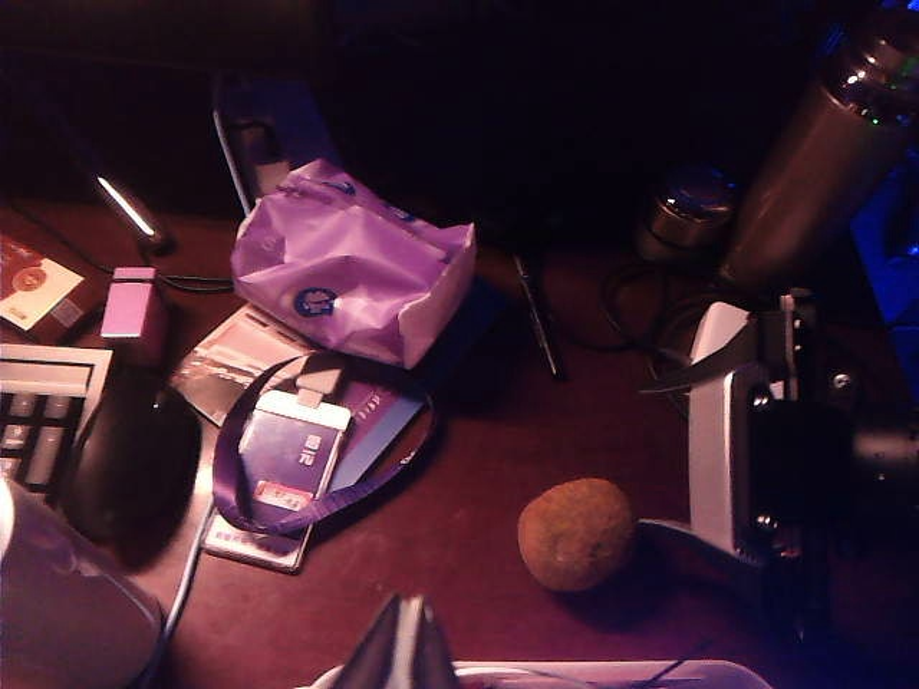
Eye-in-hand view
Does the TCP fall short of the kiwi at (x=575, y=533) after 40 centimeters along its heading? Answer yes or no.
No.
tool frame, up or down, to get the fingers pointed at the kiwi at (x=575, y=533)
To aim directly at the kiwi at (x=575, y=533), the end effector must shift, in its own frame, down.
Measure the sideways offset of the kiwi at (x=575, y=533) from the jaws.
6.5 centimeters right, approximately.
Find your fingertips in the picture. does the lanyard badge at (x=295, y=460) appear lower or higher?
The lanyard badge at (x=295, y=460) is higher in the picture.
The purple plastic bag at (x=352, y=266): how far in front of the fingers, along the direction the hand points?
Estimated 31.1 centimeters.
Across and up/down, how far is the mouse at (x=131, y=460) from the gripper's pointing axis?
To center the mouse at (x=131, y=460) on the tool axis, the gripper moves 18.6 centimeters left and 15.8 centimeters down.
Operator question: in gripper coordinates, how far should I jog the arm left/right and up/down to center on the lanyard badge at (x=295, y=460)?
To line the gripper up with the lanyard badge at (x=295, y=460) in its own frame, it should move 10.6 centimeters left and 18.5 centimeters down.
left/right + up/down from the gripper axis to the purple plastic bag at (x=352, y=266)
It's 6.8 centimeters left and 7.3 centimeters down in the gripper's frame.
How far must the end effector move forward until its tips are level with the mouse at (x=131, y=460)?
22.8 centimeters or so.
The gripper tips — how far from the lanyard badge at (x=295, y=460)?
approx 33.8 centimeters
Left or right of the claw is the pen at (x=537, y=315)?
I'd say right.
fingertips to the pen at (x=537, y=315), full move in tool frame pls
Measured from the fingertips in the end effector's frame, the pen at (x=537, y=315) lies 5.6 centimeters right, 14.1 centimeters down and 38.2 centimeters forward.
